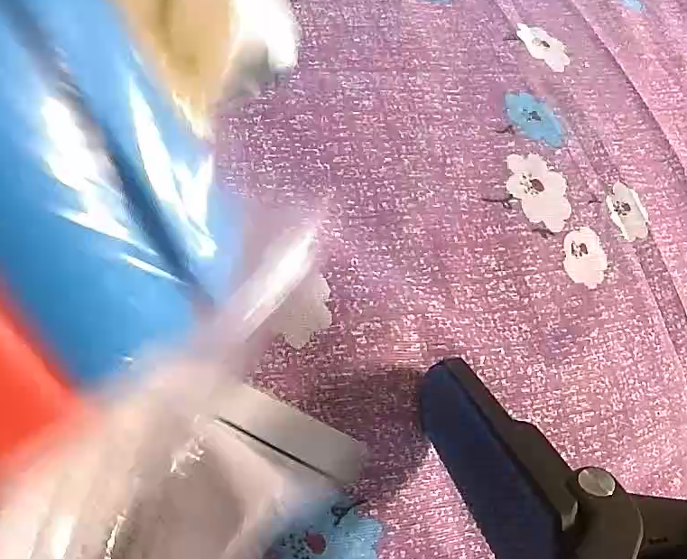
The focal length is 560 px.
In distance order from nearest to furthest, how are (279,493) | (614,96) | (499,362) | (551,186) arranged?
(279,493)
(499,362)
(551,186)
(614,96)

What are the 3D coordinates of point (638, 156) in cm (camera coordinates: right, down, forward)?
(10.8, -3.8, 17.6)

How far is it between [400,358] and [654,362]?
7.9 cm

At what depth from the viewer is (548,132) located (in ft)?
0.555

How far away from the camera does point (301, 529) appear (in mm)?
104

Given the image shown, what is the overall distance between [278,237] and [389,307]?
3.1 centimetres

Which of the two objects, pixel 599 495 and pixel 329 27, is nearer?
pixel 599 495

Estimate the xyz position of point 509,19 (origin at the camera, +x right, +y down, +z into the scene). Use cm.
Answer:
(7.1, -9.7, 19.5)

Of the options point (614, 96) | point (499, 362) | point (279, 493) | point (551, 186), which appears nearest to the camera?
point (279, 493)

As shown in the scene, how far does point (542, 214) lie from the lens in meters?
0.153

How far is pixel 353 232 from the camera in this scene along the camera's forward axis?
0.446 ft

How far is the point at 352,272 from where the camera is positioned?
0.131 m

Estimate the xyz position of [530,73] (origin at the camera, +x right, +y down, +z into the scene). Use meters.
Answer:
(0.070, -0.069, 0.182)

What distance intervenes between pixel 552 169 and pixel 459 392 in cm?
9.0

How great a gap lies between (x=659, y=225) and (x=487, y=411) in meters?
0.112

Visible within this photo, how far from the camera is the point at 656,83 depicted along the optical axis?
201mm

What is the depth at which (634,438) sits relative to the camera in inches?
5.08

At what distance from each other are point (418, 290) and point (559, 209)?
5.5cm

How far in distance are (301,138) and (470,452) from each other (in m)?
0.091

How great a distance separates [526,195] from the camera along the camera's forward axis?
6.08 inches

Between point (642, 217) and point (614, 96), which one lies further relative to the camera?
point (614, 96)

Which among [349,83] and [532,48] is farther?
[532,48]

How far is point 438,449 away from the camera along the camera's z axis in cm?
11.1
